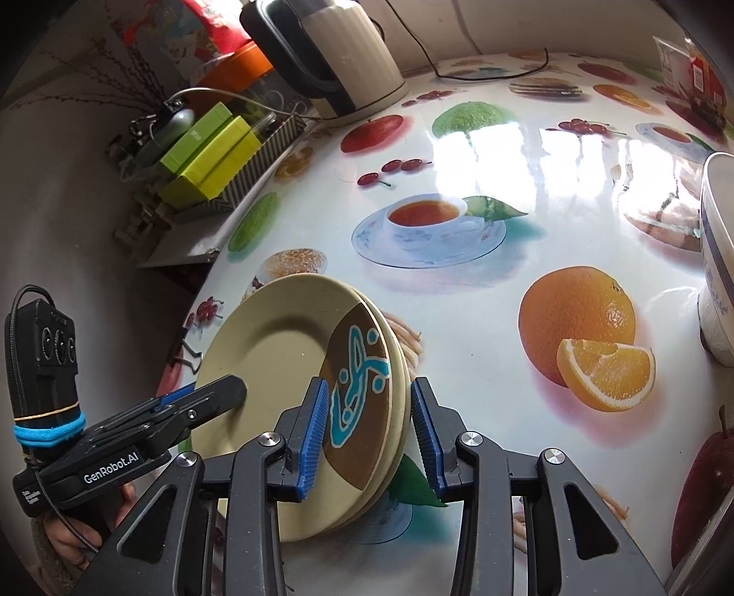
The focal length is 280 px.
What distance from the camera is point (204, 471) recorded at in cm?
6.3

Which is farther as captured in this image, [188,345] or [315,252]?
[188,345]

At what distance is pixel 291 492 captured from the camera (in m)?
0.064

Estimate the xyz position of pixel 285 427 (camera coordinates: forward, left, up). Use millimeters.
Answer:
(86, 27, -39)

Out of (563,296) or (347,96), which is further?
(347,96)

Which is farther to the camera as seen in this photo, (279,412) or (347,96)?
(347,96)

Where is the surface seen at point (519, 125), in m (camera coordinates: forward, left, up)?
(0.184, -0.137, 0.167)

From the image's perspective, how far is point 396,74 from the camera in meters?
0.295

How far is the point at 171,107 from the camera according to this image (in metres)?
0.301

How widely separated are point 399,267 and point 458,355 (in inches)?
2.72

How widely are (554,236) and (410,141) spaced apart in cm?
17.6

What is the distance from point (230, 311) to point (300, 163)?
218 millimetres

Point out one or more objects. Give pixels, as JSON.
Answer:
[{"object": "kettle", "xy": [339, 55]}]

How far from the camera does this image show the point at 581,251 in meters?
0.119

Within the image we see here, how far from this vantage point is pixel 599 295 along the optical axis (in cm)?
10.5

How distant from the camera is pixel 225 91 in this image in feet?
1.179

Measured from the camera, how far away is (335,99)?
0.299 meters

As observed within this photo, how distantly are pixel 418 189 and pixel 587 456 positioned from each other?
0.666ft
